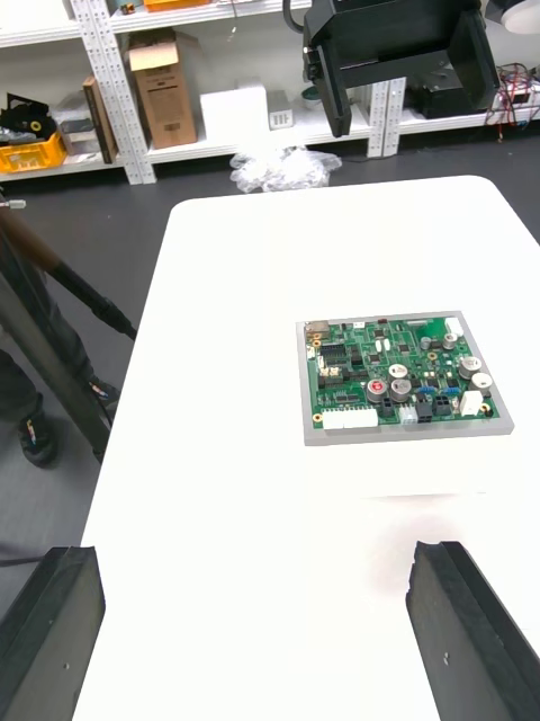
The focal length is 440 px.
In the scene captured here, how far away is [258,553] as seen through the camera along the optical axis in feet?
1.636

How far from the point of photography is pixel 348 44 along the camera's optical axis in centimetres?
29.9

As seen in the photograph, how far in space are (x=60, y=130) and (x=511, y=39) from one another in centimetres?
260.2

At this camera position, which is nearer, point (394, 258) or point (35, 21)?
point (394, 258)

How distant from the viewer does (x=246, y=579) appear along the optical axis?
481 mm

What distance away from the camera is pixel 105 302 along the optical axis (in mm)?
1075

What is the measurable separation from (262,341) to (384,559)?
37.1cm

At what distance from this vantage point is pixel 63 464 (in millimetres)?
1469

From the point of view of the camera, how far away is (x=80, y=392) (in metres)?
0.786

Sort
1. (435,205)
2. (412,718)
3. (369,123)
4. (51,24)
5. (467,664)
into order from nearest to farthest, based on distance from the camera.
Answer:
(467,664)
(412,718)
(435,205)
(51,24)
(369,123)

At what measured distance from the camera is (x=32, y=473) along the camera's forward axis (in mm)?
1456

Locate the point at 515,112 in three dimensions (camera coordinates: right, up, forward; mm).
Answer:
(1415, 1401, 2475)

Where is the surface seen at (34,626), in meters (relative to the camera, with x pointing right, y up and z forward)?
(-0.041, -0.048, 0.078)

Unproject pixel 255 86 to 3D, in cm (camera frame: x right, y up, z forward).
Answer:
(-5.8, 153.6, 246.5)

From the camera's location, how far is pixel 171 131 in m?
2.512

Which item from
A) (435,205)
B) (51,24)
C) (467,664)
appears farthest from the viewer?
(51,24)

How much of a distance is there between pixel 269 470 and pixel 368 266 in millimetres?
453

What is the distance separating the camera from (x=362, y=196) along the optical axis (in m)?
1.016

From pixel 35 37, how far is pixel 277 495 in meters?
2.591

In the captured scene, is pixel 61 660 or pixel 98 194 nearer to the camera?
pixel 61 660

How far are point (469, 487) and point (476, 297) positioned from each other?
360 mm

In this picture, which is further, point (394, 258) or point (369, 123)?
point (369, 123)

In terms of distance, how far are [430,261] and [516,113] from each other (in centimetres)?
233.7
